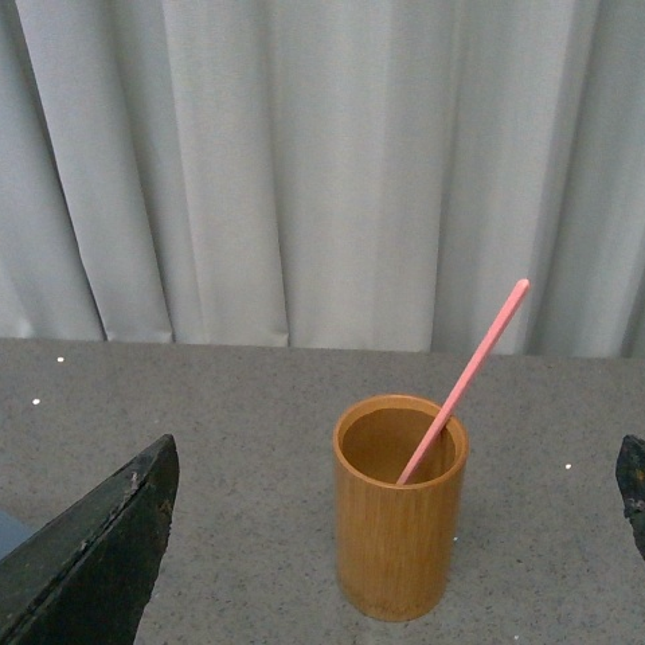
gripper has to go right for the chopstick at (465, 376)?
yes
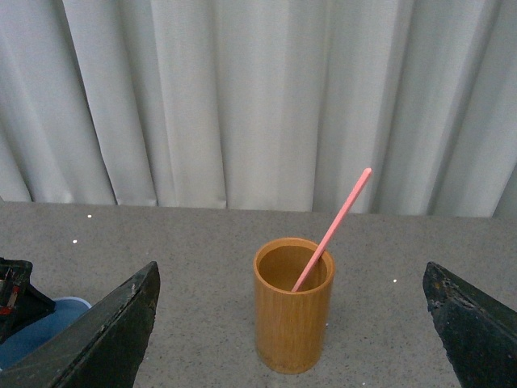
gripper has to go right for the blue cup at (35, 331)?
no
